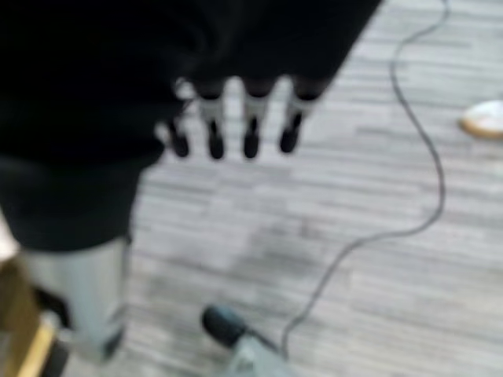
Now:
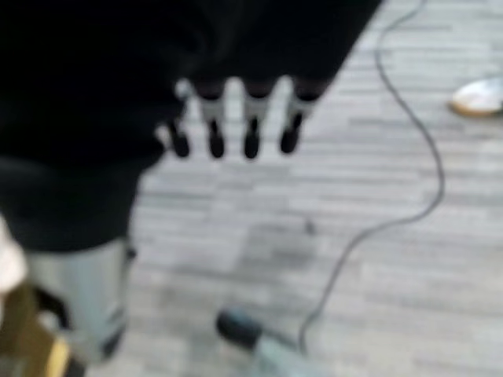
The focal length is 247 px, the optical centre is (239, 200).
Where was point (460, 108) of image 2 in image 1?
[470, 127]
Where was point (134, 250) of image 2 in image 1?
[130, 237]
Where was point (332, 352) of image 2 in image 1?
[313, 357]
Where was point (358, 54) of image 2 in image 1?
[373, 64]
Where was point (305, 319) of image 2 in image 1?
[290, 322]
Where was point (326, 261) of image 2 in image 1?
[317, 267]
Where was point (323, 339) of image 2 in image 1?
[305, 343]
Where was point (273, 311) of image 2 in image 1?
[259, 310]
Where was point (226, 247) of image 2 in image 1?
[220, 244]
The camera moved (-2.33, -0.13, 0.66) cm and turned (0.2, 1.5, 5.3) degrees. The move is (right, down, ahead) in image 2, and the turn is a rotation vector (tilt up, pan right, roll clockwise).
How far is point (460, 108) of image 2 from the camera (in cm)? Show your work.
Match in image 1: (470, 127)
Lens distortion: small
With the camera's turn undone = (470, 127) rotated by (-0.2, -1.5, -5.3) degrees = (451, 109)
Disparity in x = 451 - 460 = -9 px, too small to triangulate
Estimated depth ≈ 68.8 cm
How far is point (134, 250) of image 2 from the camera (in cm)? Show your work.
Match in image 1: (130, 237)
Lens distortion: small
With the camera's turn undone = (130, 237) rotated by (-0.2, -1.5, -5.3) degrees = (126, 249)
Disparity in x = 126 - 134 = -8 px, too small to triangulate
Estimated depth ≈ 71.1 cm
